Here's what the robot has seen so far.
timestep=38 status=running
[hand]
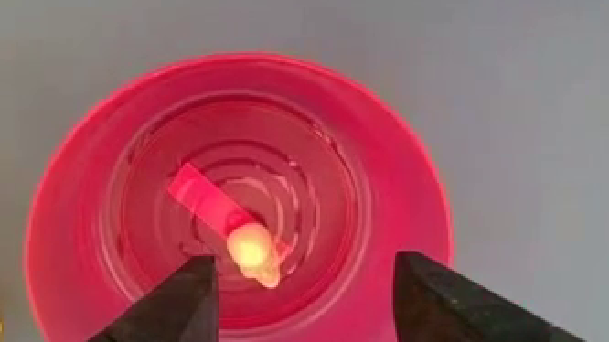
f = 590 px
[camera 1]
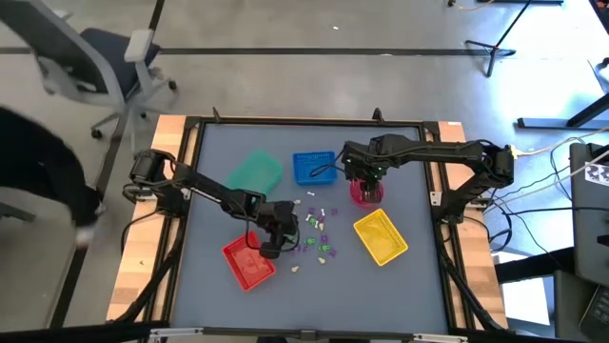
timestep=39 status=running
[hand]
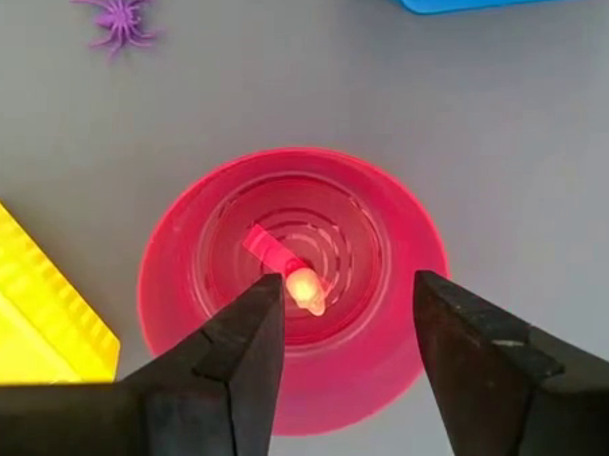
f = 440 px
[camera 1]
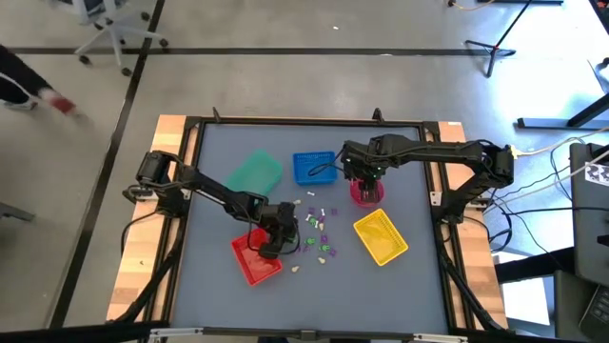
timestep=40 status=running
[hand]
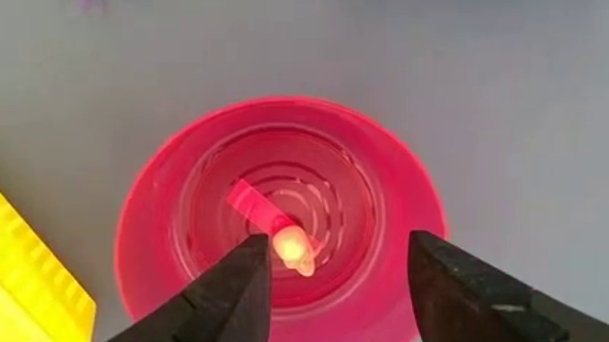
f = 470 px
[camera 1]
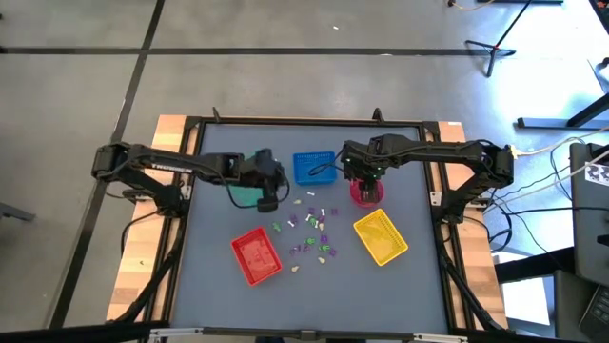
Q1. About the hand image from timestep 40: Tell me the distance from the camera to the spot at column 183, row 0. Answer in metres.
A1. In camera coordinates, the spot at column 183, row 0 has a depth of 0.182 m.

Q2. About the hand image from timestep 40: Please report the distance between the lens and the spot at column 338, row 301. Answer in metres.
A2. The range from the camera to the spot at column 338, row 301 is 0.213 m.

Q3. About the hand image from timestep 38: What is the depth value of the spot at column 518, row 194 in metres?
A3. The distance between the lens and the spot at column 518, row 194 is 0.218 m.

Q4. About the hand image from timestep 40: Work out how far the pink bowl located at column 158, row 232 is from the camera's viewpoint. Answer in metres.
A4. Along the camera's viewing axis, the pink bowl located at column 158, row 232 is 0.186 m out.

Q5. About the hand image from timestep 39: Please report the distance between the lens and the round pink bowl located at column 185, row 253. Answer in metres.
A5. The distance between the lens and the round pink bowl located at column 185, row 253 is 0.193 m.

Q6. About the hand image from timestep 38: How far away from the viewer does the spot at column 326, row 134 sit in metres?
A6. The photo places the spot at column 326, row 134 at a depth of 0.199 m.

